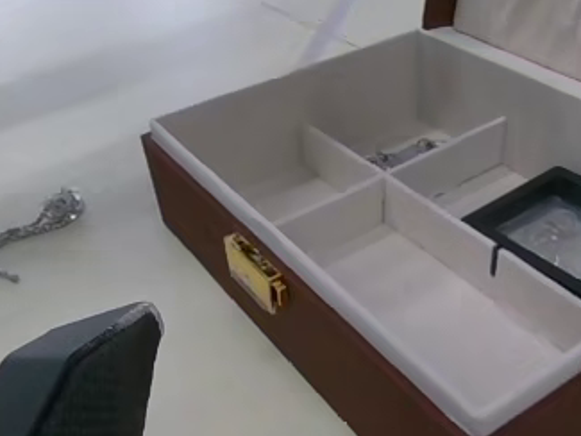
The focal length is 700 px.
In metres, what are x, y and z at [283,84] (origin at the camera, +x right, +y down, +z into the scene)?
(-0.003, -0.064, 0.349)

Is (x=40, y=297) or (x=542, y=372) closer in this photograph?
(x=542, y=372)

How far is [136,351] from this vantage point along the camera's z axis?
3.55 inches

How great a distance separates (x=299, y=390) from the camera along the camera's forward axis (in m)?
0.260

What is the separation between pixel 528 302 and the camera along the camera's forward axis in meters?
0.262

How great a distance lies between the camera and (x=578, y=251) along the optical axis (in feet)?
0.936

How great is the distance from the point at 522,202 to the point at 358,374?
133 mm

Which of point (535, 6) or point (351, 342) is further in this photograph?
point (535, 6)

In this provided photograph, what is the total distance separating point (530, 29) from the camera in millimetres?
361

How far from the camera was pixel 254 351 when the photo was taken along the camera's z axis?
280mm

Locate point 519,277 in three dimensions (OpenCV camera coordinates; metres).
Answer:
(0.089, 0.023, 0.263)

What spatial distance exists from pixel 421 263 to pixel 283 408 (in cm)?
9.1

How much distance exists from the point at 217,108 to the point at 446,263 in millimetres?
130

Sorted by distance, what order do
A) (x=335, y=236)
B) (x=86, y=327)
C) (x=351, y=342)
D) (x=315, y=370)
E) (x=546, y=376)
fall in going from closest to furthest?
(x=86, y=327) < (x=546, y=376) < (x=351, y=342) < (x=315, y=370) < (x=335, y=236)

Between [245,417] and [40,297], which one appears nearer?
[245,417]

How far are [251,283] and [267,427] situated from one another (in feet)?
0.173

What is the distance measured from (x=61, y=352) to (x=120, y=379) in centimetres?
1.0

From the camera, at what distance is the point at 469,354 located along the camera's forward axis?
255 millimetres

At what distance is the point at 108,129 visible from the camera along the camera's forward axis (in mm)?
453

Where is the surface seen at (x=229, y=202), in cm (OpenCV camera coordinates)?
(-2.3, -0.5, 27.3)

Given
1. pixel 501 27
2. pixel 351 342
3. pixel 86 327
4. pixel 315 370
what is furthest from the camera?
pixel 501 27

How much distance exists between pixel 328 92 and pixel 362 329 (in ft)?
0.590

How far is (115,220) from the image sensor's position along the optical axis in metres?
0.369
